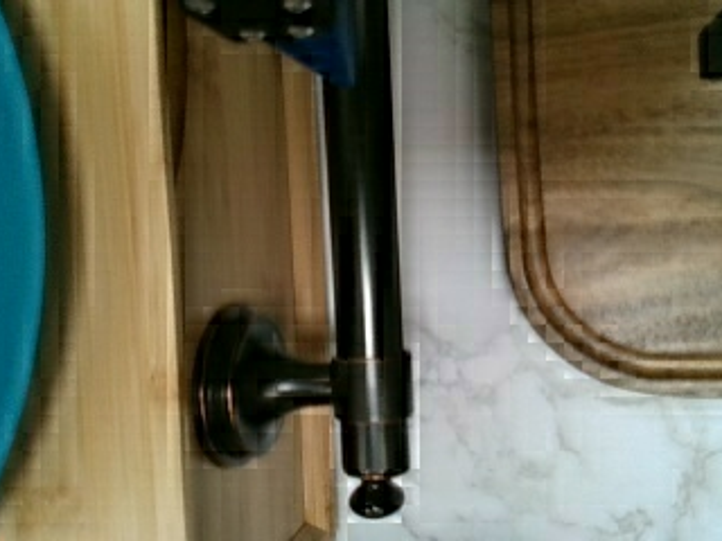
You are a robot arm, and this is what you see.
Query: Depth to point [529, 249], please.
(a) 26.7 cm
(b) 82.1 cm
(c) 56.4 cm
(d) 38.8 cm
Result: a
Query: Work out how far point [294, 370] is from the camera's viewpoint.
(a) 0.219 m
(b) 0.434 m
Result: a
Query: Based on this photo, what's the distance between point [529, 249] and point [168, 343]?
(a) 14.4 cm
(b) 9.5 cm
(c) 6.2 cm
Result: a
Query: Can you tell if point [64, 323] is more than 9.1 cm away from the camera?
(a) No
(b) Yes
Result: b
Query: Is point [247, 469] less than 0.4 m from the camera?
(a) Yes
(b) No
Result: a
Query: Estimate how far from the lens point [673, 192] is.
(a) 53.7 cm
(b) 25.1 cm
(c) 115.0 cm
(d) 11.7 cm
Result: b
